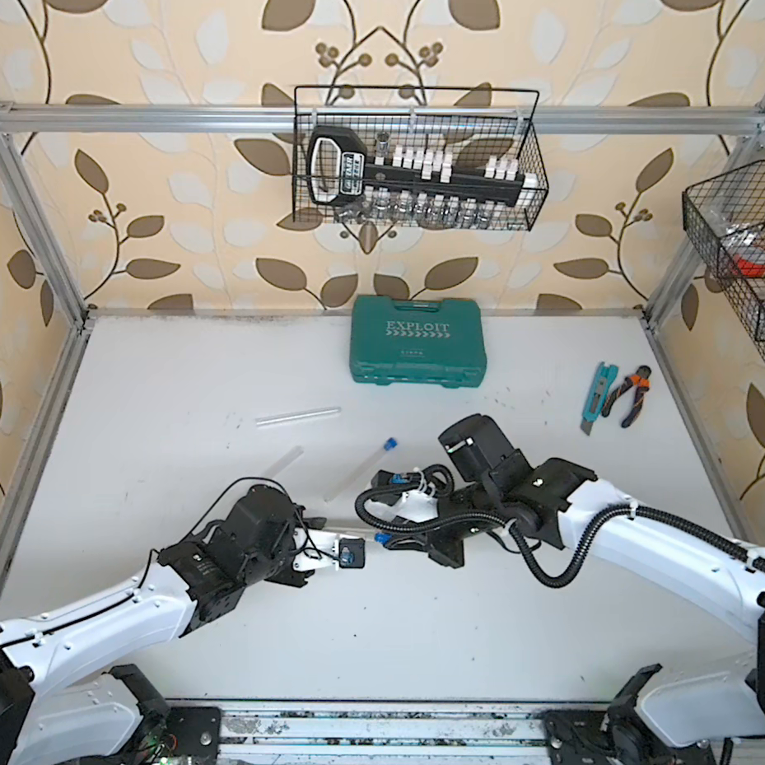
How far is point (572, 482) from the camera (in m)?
0.605
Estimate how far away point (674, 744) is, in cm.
61.8
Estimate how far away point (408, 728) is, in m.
0.770
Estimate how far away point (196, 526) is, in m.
0.699
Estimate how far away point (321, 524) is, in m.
0.849
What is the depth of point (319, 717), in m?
0.784
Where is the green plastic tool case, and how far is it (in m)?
(451, 352), 1.110 m
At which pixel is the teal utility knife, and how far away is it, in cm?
(603, 379), 111.2 cm
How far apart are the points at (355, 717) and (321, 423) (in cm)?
45.7
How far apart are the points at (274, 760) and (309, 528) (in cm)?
28.3
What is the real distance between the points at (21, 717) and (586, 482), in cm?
51.4
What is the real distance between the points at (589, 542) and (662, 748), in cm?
28.4
